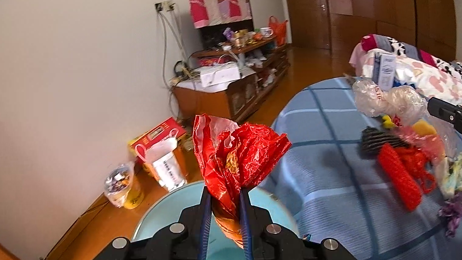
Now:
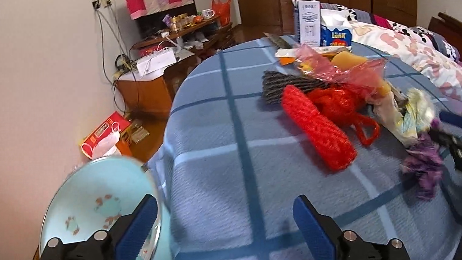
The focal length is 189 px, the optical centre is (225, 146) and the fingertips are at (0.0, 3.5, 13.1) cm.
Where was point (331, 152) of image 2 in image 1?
[411, 198]
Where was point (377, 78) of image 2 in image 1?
[442, 149]
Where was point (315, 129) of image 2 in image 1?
[402, 181]
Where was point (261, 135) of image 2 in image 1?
[366, 180]
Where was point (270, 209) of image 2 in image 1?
[380, 235]
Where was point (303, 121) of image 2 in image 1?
[394, 173]
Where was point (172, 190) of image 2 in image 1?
[306, 219]
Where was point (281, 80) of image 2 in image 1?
[378, 136]
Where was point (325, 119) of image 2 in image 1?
[408, 174]
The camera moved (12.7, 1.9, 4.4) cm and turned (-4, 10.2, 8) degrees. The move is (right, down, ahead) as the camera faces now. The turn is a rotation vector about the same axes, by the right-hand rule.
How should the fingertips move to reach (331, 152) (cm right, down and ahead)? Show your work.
In image 1: (411, 198)
Lens distortion: too large to triangulate
Estimated depth ≈ 14.8 cm
Right of the camera ≈ 9.4 cm
Down from the camera ≈ 0.5 cm
From the fingertips = (right, down, depth) - fingertips = (9.4, 0.5, 14.8) - (0.0, 3.5, 13.1) = (9.4, -3.0, 1.7) cm
Would the fingertips close on that exact spot? no
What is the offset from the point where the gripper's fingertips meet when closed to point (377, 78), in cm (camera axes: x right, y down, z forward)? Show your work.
In image 1: (442, 149)
Lens distortion: too large to triangulate
Estimated depth ≈ 13.7 cm
Right of the camera ≈ 15.6 cm
Down from the camera ≈ -7.0 cm
From the fingertips = (right, down, depth) - fingertips = (15.6, -7.0, 13.7) - (0.0, 3.5, 13.1) = (15.6, -10.5, 0.6) cm
Would the fingertips close on that exact spot? no
